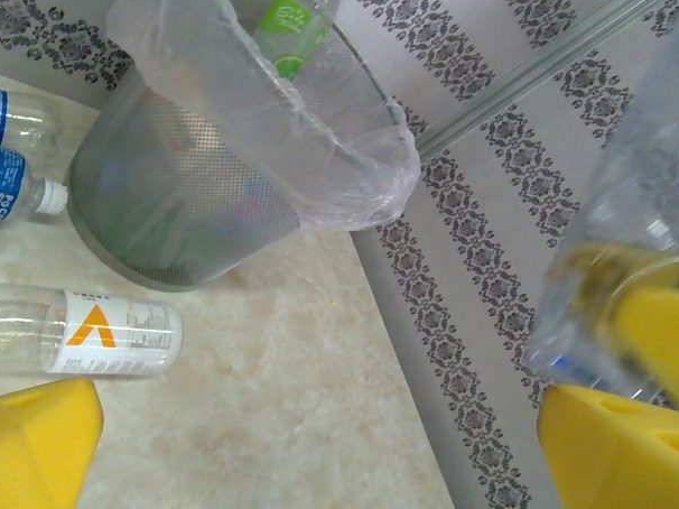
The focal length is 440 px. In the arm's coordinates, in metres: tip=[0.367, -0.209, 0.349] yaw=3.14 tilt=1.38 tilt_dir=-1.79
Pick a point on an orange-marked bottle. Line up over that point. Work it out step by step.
Orange-marked bottle: pixel (78, 330)
Going straight down, the gripper lands: below the picture
Error right in the picture ≈ 0.010 m
Error up in the picture ≈ 0.155 m
Picture right, in the arm's axes = (cos(yaw), sin(yaw)) = (cos(3.14), sin(3.14)) = (-1.000, 0.002)
Picture up, in the arm's axes = (-sin(yaw), cos(yaw)) = (-0.002, -1.000)
Move = error right × picture right + error up × picture up = 0.010 × (-1.000, 0.002) + 0.155 × (-0.002, -1.000) = (-0.010, -0.155) m
Goal = tip + move = (0.367, -0.209) + (-0.010, -0.155) = (0.357, -0.364) m
Length of the move = √((-0.010)² + (-0.155)²) = 0.155 m
Lined up before the move (within 0.02 m)? 0.155 ≥ 0.02, so no
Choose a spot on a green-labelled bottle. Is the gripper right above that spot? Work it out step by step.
Green-labelled bottle: pixel (293, 18)
Going straight down, the gripper lands: below the picture
Error right in the picture ≈ 0.009 m
Error up in the picture ≈ 0.417 m
Picture right, in the arm's axes = (cos(yaw), sin(yaw)) = (cos(3.14), sin(3.14)) = (-1.000, 0.002)
Picture up, in the arm's axes = (-sin(yaw), cos(yaw)) = (-0.002, -1.000)
Move = error right × picture right + error up × picture up = 0.009 × (-1.000, 0.002) + 0.417 × (-0.002, -1.000) = (-0.010, -0.417) m
Goal = tip + move = (0.367, -0.209) + (-0.010, -0.417) = (0.357, -0.626) m
Length of the move = √((-0.010)² + (-0.417)²) = 0.417 m
Lined up (within 0.02 m)? 0.417 ≥ 0.02, so no
